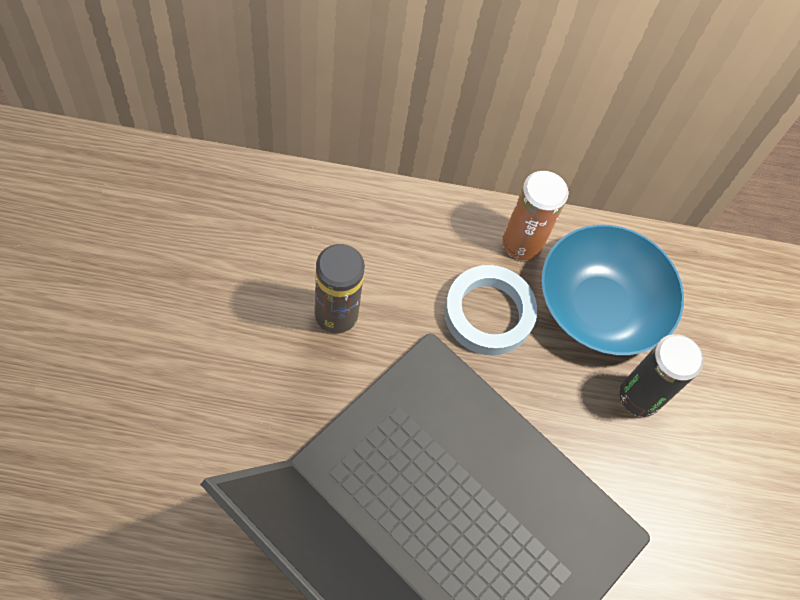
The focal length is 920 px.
the camera and the can at (534, 215) less than 0.5 metres apart? Return JSON.
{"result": false}
How far is point (335, 61) from point (714, 341) (m)? Return JSON.
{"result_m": 0.776}
What's farther from the viewpoint: point (44, 49) or point (714, 341)? Return JSON.
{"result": "point (44, 49)"}
